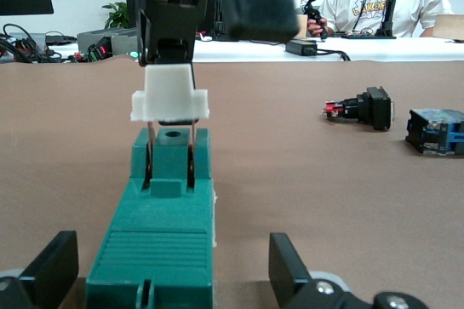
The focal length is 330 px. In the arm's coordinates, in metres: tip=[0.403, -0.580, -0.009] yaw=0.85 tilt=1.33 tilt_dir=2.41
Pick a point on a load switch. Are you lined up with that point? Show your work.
Load switch: at (161, 237)
Going straight down, the gripper lands at: (173, 250)
Offset right in the image ~ -0.002 m
Offset up in the image ~ -0.027 m, ignoring height (the point only appears above the landing spot because of the viewpoint)
Image right, in the arm's axes = (cos(yaw), sin(yaw)) = (cos(0.85), sin(0.85)) = (0.660, 0.751)
Image up, in the arm's axes = (-sin(yaw), cos(yaw)) = (-0.751, 0.660)
Move = offset right * image right + offset up * image up = -0.002 * (0.660, 0.751) + (-0.027) * (-0.751, 0.660) = (0.019, -0.019) m
New position = tip + move = (0.403, -0.580) + (0.019, -0.019) = (0.422, -0.599) m
Distance to move = sqrt(0.019**2 + (-0.019)**2) = 0.027 m
Lined up (within 0.02 m)? 0.027 >= 0.02, so no
